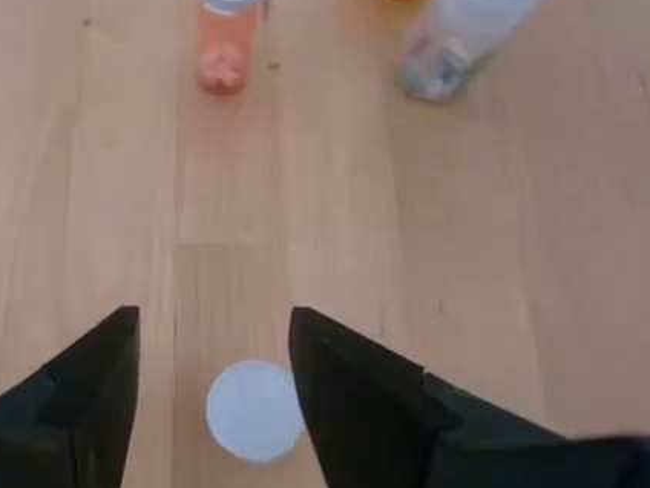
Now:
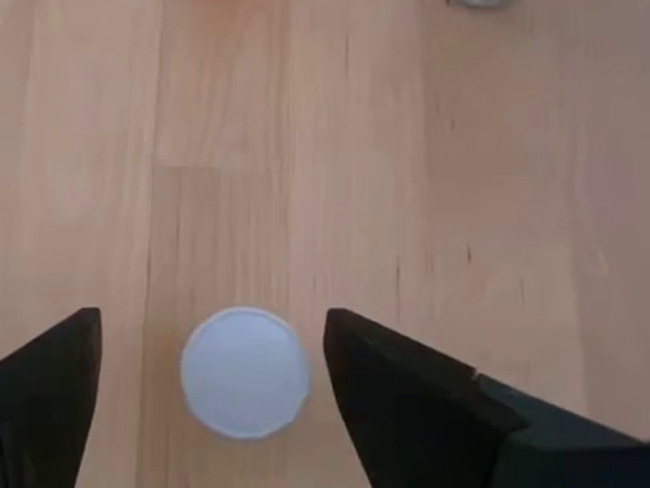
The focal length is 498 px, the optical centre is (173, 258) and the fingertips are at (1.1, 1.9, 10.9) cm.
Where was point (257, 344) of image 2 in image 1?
[264, 388]
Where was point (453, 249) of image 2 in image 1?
[427, 305]
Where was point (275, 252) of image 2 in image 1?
[278, 312]
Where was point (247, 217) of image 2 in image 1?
[254, 283]
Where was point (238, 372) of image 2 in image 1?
[249, 410]
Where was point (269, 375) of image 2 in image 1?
[272, 411]
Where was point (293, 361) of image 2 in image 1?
[291, 401]
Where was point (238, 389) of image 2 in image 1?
[249, 423]
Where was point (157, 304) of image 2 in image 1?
[183, 360]
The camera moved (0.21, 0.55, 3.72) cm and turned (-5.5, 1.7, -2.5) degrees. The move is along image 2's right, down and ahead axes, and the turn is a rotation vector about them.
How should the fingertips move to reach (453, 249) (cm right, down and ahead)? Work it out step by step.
Same point in image 1: (427, 305)
Lens distortion: small
Corrected for the turn = (427, 305) rotated by (5.5, -1.7, 2.5) degrees = (406, 267)
Disparity in x = 406 - 453 = -47 px
Pixels from centre = 406 - 173 = 233 px
Depth = (focal length * move right - pixels from centre * move ahead) / disparity = (498 * 0.21 - 233 * 3.72) / (-47) = (104.58 - 866.76) / (-47) = -762.18 / (-47) = 16.2 cm
Right of the camera = (x - centre x) * depth / focal length = (453 - 173) * 16.2 / 498 = 9.1 cm
Down from the camera = (y - centre y) * depth / focal length = (249 - 258) * 16.2 / 498 = -0.3 cm
Offset = (right, down, depth) - fingertips = (9.1, -0.3, 16.2) - (1.1, 1.9, 10.9) = (8.0, -2.2, 5.3) cm
Between the fingers? no
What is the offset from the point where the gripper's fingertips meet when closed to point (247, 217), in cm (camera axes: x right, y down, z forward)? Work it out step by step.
Same point in image 1: (254, 283)
Lens distortion: small
Corrected for the turn = (254, 283) rotated by (5.5, -1.7, 2.5) degrees = (239, 238)
Disparity in y = 238 - 217 = 21 px
Pixels from centre = 238 - 258 = -20 px
Depth = (focal length * move down - pixels from centre * move ahead) / disparity = (498 * 0.55 - (-20) * 3.72) / 21 = (273.9 - (-74.4)) / 21 = 348.3 / 21 = 16.6 cm
Right of the camera = (x - centre x) * depth / focal length = (247 - 173) * 16.6 / 498 = 2.5 cm
Down from the camera = (y - centre y) * depth / focal length = (217 - 258) * 16.6 / 498 = -1.4 cm
Offset = (right, down, depth) - fingertips = (2.5, -1.4, 16.6) - (1.1, 1.9, 10.9) = (1.4, -3.3, 5.7) cm
Between the fingers? no
